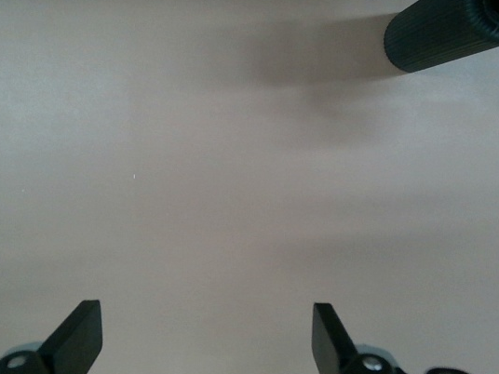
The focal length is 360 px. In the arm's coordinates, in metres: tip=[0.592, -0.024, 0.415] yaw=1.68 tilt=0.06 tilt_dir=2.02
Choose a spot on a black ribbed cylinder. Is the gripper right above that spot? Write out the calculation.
Black ribbed cylinder: pixel (453, 23)
Where the gripper would land: (210, 193)
Error right in the image ≈ 0.285 m
Error up in the image ≈ 0.214 m
Image right, in the arm's axes = (cos(yaw), sin(yaw)) = (cos(1.68), sin(1.68)) = (-0.109, 0.994)
Image up, in the arm's axes = (-sin(yaw), cos(yaw)) = (-0.994, -0.109)
Move = error right × image right + error up × image up = 0.285 × (-0.109, 0.994) + 0.214 × (-0.994, -0.109) = (-0.244, 0.260) m
Goal = tip + move = (0.592, -0.024) + (-0.244, 0.260) = (0.348, 0.236) m
Length of the move = √((-0.244)² + 0.260²) = 0.357 m
Lined up (within 0.02 m)? 0.357 ≥ 0.02, so no
